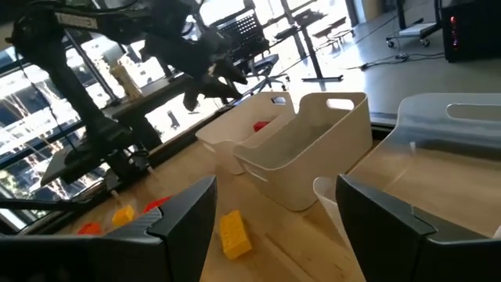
**Question:** Say which is more distant from the camera: the orange block at (237, 246) or the white bin at (228, 132).
A) the orange block
B) the white bin
**Answer:** B) the white bin

**Question:** gripper aperture needed for the orange block at (237, 246)?
A) 0.035 meters
B) 0.019 meters
**Answer:** A) 0.035 meters

